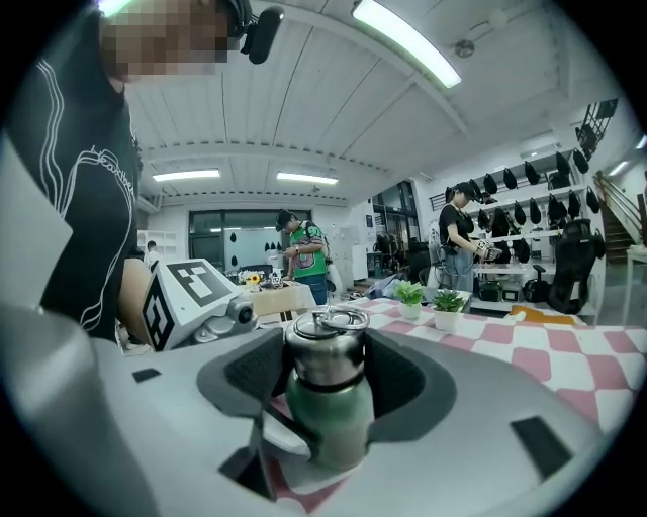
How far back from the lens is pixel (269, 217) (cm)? About 418.9 centimetres.
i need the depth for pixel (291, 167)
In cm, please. About 277.1 centimetres.
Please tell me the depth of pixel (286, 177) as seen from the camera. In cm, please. About 252.0 centimetres.
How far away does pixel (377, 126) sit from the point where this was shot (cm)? About 179.1 centimetres.
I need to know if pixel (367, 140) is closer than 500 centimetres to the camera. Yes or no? Yes.
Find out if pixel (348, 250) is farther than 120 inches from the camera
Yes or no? Yes.
